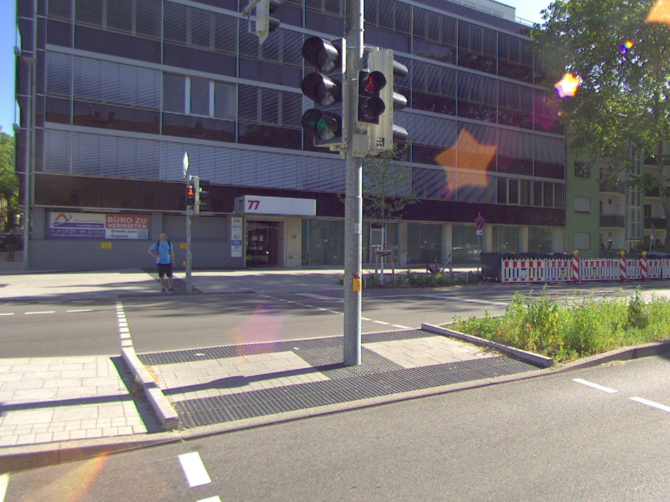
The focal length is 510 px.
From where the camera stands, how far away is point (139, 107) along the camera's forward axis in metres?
25.0

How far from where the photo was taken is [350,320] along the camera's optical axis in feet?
18.5

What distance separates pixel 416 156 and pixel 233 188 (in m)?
11.7

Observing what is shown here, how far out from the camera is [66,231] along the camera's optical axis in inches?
969

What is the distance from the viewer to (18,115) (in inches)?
922

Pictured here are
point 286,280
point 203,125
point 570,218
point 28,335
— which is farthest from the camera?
point 570,218

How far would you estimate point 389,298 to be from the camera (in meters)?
13.1

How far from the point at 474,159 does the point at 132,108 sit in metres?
21.0

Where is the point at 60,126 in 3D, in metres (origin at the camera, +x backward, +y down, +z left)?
(-23.44, -5.25, 11.85)

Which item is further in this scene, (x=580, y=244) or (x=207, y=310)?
(x=580, y=244)

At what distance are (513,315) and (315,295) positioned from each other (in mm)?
7385

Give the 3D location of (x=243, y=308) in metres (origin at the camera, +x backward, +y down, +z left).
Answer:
(-11.32, 1.19, 1.93)

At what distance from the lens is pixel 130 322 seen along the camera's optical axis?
30.7 ft

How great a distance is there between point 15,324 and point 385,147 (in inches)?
286

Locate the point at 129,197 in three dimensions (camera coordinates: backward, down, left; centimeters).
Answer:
(-2486, -239, 947)

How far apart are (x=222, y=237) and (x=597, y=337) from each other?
2306cm

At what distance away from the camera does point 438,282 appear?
65.5 ft

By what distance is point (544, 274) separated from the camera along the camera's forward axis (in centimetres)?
2161

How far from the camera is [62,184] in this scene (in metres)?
23.7

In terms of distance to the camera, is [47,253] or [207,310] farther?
[47,253]

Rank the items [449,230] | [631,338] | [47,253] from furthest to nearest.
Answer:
[449,230] > [47,253] > [631,338]

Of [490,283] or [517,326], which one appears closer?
[517,326]

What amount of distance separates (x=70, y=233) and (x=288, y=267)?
9.99 m
